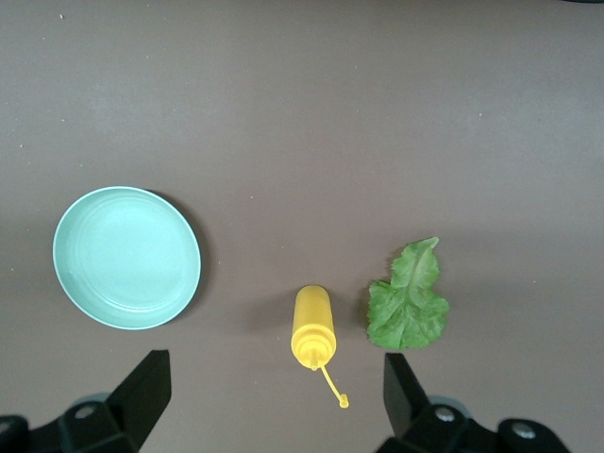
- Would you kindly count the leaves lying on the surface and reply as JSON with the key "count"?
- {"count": 1}
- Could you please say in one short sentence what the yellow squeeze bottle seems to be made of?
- It seems to be made of plastic.
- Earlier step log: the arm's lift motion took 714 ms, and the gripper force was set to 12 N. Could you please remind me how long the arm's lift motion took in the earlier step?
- It took 714 ms.
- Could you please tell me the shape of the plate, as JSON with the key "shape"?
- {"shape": "round"}
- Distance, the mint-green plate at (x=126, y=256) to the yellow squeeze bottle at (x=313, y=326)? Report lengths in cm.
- 29.1 centimeters
